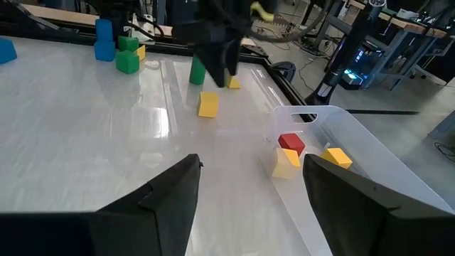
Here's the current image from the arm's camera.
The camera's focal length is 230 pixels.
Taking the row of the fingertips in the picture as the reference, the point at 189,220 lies below it.
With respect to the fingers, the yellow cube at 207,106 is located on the left.
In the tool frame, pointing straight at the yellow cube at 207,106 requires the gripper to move down.
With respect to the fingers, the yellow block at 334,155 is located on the right.
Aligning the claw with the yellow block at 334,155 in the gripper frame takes 151 mm right and 105 mm down.
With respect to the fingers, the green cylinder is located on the left.
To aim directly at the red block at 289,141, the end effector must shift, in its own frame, down.
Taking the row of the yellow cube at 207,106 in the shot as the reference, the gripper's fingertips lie below it.
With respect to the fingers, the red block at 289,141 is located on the right.
